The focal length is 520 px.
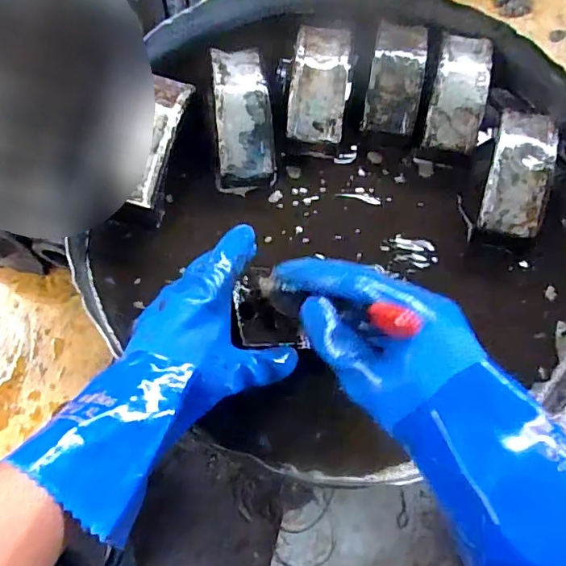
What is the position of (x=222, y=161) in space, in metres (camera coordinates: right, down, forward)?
(-0.066, -0.131, 0.556)

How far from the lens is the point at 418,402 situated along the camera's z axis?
0.993ft

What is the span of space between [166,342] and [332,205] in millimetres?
275

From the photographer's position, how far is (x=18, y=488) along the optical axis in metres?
0.300

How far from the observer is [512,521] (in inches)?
10.76

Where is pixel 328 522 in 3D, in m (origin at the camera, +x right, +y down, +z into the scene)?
(0.066, 0.349, 0.753)

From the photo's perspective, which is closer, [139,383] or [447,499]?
[447,499]

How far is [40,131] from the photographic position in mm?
772

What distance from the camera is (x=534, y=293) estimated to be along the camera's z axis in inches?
21.56

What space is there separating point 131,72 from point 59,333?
0.513 metres

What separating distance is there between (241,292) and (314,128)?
9.17 inches

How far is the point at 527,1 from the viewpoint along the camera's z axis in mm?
1194

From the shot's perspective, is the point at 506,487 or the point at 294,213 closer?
the point at 506,487

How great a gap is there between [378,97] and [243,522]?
610mm

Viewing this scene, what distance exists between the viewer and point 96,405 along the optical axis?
34.3 cm

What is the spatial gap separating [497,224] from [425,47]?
22.4 cm

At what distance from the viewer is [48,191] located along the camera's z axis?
1.726ft

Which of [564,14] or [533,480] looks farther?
[564,14]

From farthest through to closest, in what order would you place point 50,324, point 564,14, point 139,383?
point 564,14, point 50,324, point 139,383

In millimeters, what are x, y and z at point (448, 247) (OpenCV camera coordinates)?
(183, -39, 571)

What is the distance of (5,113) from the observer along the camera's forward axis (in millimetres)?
794

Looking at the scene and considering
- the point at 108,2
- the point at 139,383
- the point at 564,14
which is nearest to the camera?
the point at 139,383
